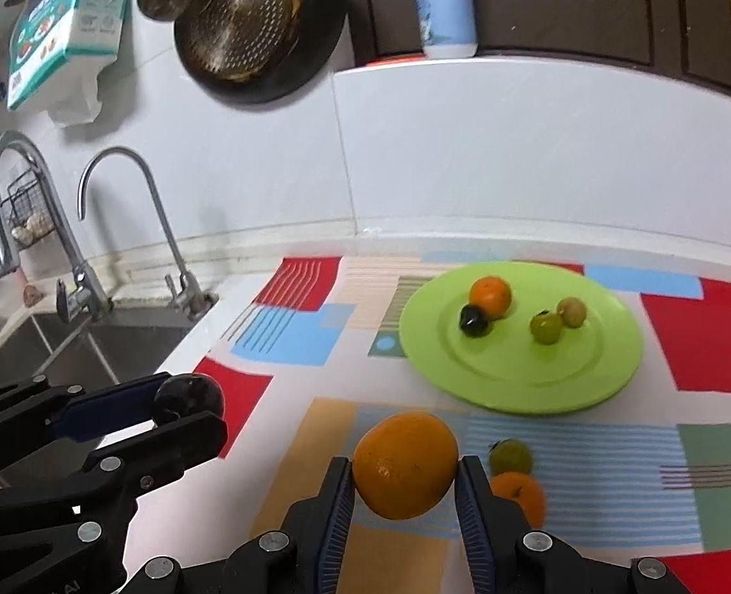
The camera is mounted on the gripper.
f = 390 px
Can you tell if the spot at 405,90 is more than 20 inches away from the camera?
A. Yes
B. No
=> B
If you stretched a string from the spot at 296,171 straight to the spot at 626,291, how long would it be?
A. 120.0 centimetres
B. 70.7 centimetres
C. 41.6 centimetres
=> C
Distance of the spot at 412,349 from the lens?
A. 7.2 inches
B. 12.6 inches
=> B
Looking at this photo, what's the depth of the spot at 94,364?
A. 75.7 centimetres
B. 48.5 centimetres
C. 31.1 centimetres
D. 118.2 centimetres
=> B
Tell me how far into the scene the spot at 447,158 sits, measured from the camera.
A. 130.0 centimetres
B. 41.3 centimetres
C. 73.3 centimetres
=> B
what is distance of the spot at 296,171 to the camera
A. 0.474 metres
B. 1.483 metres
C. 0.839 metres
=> A
